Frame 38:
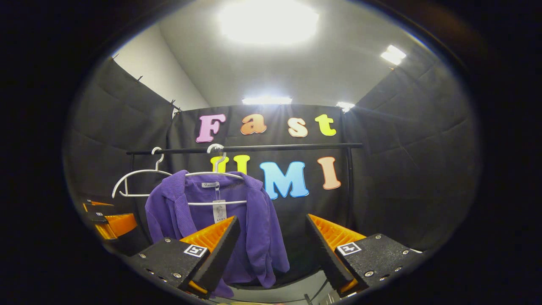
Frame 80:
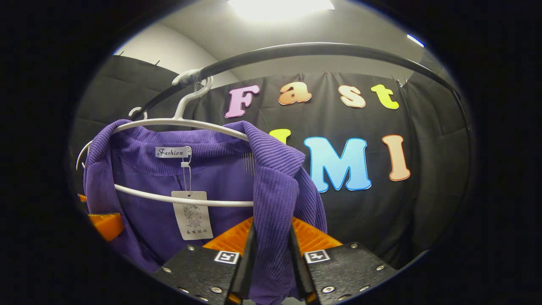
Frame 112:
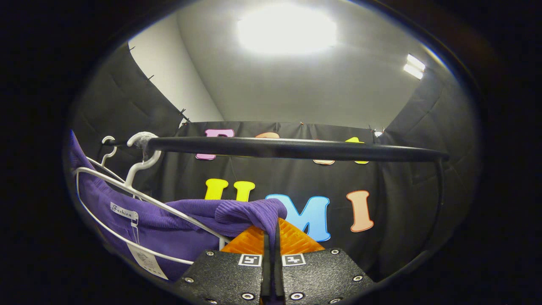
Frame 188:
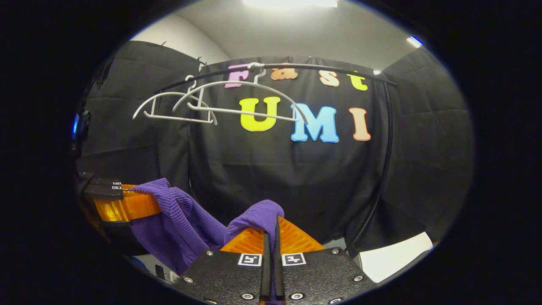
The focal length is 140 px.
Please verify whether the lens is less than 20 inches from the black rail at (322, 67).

yes

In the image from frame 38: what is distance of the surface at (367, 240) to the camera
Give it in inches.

Seen from the camera, the surface at (367, 240) lies at a depth of 2.4 inches.

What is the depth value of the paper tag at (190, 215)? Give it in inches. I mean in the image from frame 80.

The distance between the lens and the paper tag at (190, 215) is 5.5 inches.

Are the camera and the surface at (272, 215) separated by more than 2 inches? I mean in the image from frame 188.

yes

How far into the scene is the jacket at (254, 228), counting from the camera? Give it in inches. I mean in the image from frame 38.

Relative to the camera, the jacket at (254, 228) sits at a depth of 14.3 inches.

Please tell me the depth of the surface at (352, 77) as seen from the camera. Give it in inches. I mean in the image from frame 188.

The z-distance from the camera to the surface at (352, 77) is 34.2 inches.

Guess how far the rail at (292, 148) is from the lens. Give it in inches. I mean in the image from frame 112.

From the lens, the rail at (292, 148) is about 4.2 inches away.

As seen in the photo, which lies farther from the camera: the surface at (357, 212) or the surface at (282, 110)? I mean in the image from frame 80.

Depth comparison of the surface at (357, 212) and the surface at (282, 110): the farther is the surface at (282, 110).

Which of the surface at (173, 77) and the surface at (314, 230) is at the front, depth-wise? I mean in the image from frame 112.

The nearer to the camera, of the surface at (173, 77) and the surface at (314, 230), is the surface at (314, 230).

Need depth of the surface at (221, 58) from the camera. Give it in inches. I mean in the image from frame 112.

As far as I can tell, the surface at (221, 58) is 53.3 inches from the camera.

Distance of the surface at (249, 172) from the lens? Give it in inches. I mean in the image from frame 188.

The surface at (249, 172) sits 34.3 inches from the camera.

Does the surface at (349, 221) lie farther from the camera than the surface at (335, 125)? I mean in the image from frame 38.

no

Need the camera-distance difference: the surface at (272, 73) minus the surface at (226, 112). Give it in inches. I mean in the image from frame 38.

Along the optical axis, the surface at (272, 73) is offset behind the surface at (226, 112) by 32.3 inches.

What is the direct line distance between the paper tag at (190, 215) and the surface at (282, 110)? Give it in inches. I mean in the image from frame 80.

Measured in 3D, the distance from the paper tag at (190, 215) to the surface at (282, 110) is 31.7 inches.

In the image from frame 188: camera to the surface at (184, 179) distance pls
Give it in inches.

The camera is separated from the surface at (184, 179) by 34.0 inches.

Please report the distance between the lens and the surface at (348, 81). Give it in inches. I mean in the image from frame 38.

The surface at (348, 81) appears at a camera distance of 80.4 inches.

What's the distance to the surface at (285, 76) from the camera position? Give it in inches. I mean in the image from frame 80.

The camera sees the surface at (285, 76) at a depth of 35.8 inches.

